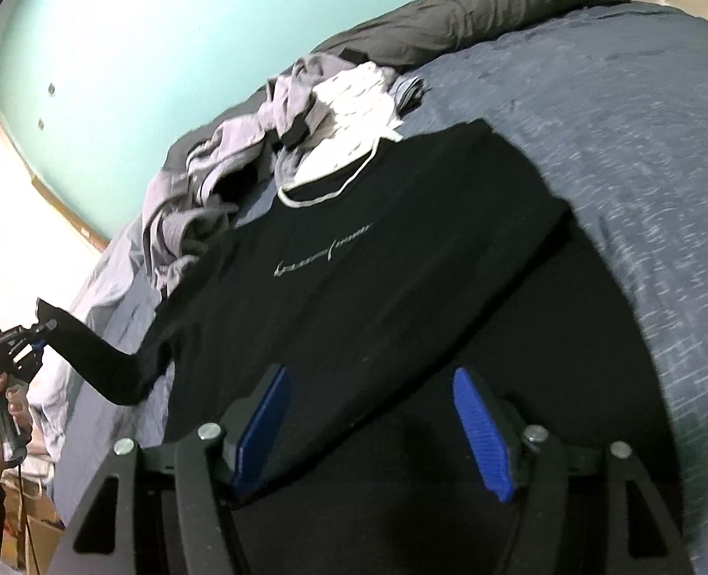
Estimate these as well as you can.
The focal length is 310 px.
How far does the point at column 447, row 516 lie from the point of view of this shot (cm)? 11.7 cm.
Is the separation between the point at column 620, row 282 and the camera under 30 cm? yes
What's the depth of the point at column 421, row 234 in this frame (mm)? 233 mm.
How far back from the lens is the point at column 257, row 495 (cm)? The camera is 18.4 cm from the point at column 257, row 495.
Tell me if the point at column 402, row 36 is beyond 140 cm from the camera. no
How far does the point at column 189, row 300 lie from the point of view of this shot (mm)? 436 mm, roughly.
